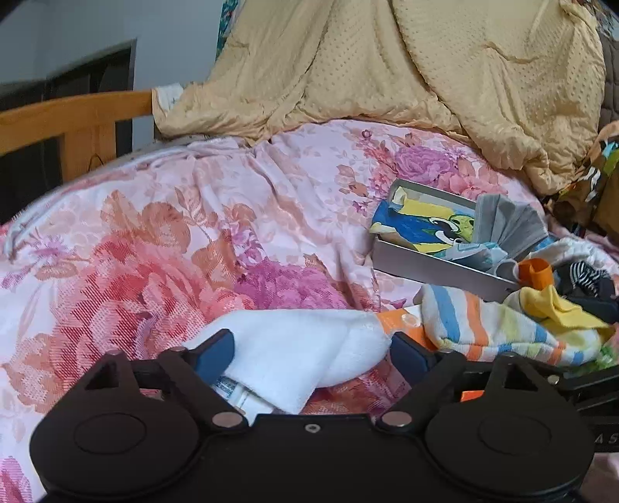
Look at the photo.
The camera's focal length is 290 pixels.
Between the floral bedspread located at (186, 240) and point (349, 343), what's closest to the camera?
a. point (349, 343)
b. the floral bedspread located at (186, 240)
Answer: a
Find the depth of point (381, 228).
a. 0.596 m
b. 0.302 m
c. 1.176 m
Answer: b
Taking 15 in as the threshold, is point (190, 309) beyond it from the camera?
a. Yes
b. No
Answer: b
